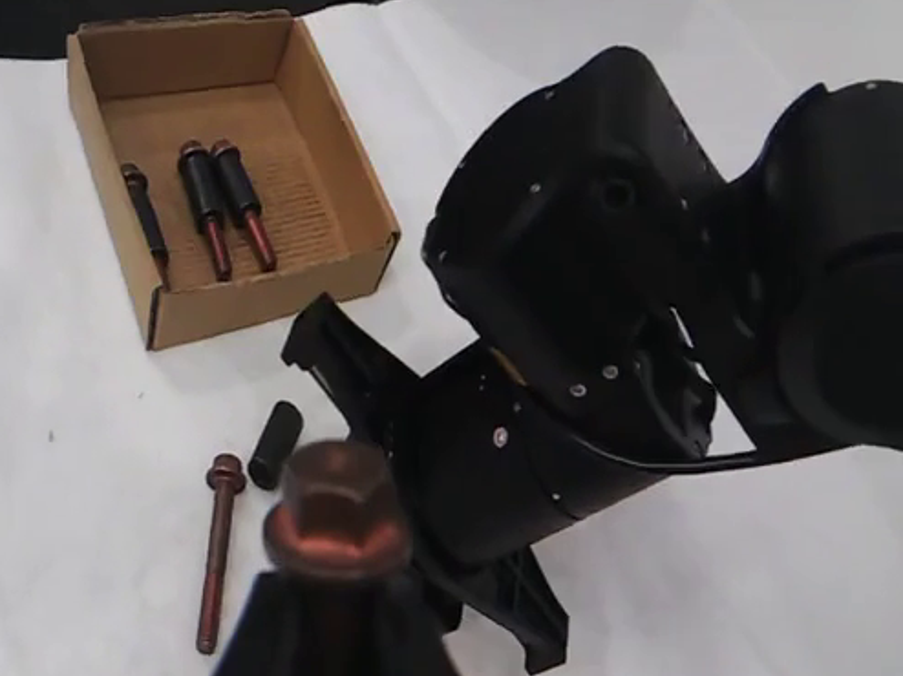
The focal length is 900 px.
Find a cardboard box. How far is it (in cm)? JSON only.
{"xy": [269, 298], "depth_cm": 40.8}
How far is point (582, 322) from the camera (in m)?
0.22
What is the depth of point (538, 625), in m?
0.33
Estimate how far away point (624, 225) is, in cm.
20.6
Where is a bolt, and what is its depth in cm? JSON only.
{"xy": [331, 507], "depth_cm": 10.0}
